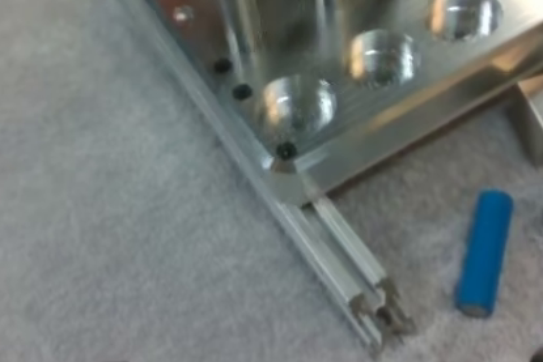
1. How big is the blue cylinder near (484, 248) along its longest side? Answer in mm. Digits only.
67
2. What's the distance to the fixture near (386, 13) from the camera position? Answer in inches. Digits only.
17.0
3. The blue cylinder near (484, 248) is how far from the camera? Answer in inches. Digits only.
15.4
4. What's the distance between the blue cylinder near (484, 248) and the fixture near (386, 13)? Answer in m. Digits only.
0.137
